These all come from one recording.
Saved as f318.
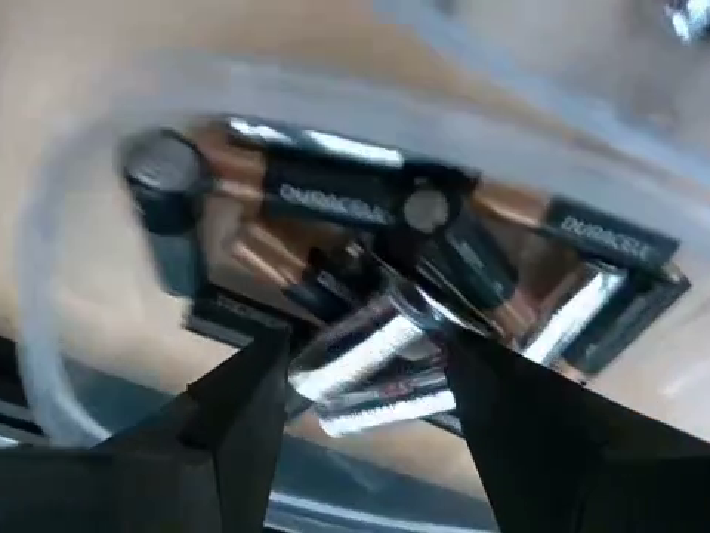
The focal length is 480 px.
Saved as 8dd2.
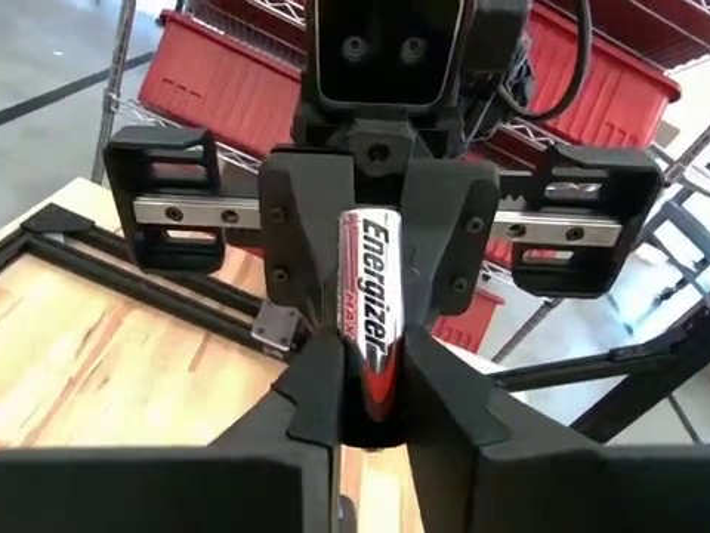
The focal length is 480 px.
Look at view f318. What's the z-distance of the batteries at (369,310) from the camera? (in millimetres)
112
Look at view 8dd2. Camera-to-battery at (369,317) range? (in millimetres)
96
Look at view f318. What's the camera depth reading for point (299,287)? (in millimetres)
112
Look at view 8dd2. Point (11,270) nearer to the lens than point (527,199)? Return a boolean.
false
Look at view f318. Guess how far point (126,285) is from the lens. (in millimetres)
133
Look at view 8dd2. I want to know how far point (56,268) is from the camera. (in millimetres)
575
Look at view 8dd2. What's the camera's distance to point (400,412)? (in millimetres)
93
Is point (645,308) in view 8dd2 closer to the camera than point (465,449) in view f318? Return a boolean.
false
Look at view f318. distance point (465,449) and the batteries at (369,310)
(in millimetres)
87
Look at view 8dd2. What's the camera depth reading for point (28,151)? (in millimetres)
2059
